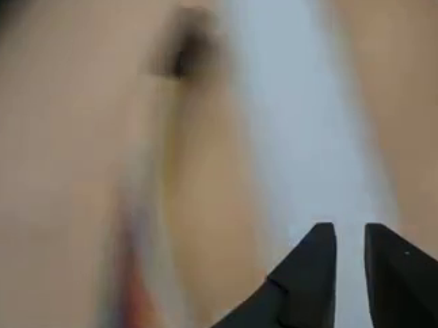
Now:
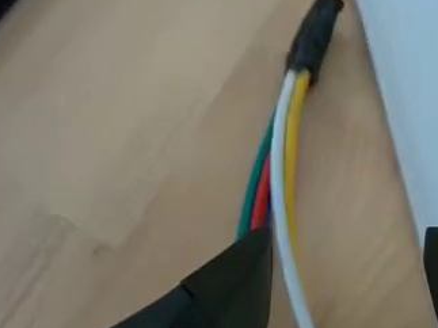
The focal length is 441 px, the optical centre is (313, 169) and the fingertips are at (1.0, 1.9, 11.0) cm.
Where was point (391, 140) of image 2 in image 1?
[249, 130]
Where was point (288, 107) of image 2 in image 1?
[162, 112]
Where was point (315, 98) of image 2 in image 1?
[194, 96]
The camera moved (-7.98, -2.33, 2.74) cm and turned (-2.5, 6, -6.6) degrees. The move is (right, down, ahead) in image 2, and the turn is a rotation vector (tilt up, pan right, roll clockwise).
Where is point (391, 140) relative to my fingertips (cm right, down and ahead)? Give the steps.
In image 1: (249, 130)
Lens distortion: small
Corrected for the turn = (249, 130) rotated by (2.5, -6, 6.6) degrees = (207, 100)
Parallax in x = 207 - 391 = -184 px
Pixels from centre = 207 - 313 = -106 px
Depth = (focal length × move right - pixels from centre × move ahead) / parallax = (441 × (-7.98) - (-106) × 2.74) / (-184) = (-3519.18 - (-290.44)) / (-184) = -3228.74 / (-184) = 17.5 cm
Right of the camera = (x - centre x) × depth / focal length = (391 - 313) × 17.5 / 441 = 3.1 cm
Down from the camera = (y - centre y) × depth / focal length = (140 - 169) × 17.5 / 441 = -1.2 cm
From the fingertips = (right, down, depth) - fingertips = (3.1, -1.2, 17.5) - (1.0, 1.9, 11.0) = (2.1, -3.1, 6.5) cm
Is that point where the fingertips would close? no
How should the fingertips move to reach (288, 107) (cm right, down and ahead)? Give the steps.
In image 1: (162, 112)
Lens distortion: small
Corrected for the turn = (162, 112) rotated by (2.5, -6, 6.6) degrees = (116, 69)
Parallax in x = 116 - 288 = -172 px
Pixels from centre = 116 - 313 = -197 px
Depth = (focal length × move right - pixels from centre × move ahead) / parallax = (441 × (-7.98) - (-197) × 2.74) / (-172) = (-3519.18 - (-539.78)) / (-172) = -2979.4 / (-172) = 17.3 cm
Right of the camera = (x - centre x) × depth / focal length = (288 - 313) × 17.3 / 441 = -1.0 cm
Down from the camera = (y - centre y) × depth / focal length = (107 - 169) × 17.3 / 441 = -2.4 cm
From the fingertips = (right, down, depth) - fingertips = (-1.0, -2.4, 17.3) - (1.0, 1.9, 11.0) = (-2.0, -4.3, 6.3) cm
Is that point where the fingertips would close? no
